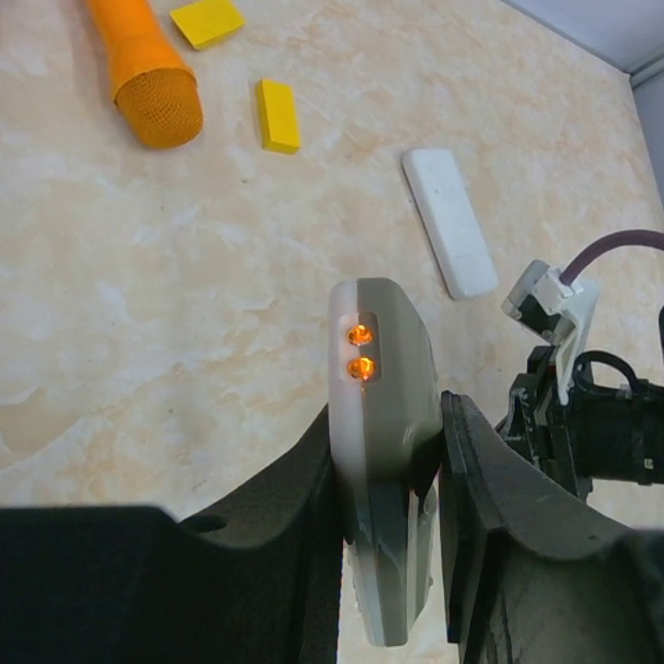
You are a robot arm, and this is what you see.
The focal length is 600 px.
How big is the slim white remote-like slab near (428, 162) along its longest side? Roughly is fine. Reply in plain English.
Tip to tip, the slim white remote-like slab near (428, 162) measures about 134 millimetres.

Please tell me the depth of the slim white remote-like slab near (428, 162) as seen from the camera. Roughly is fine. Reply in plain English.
The slim white remote-like slab near (428, 162) lies at roughly 510 millimetres from the camera.

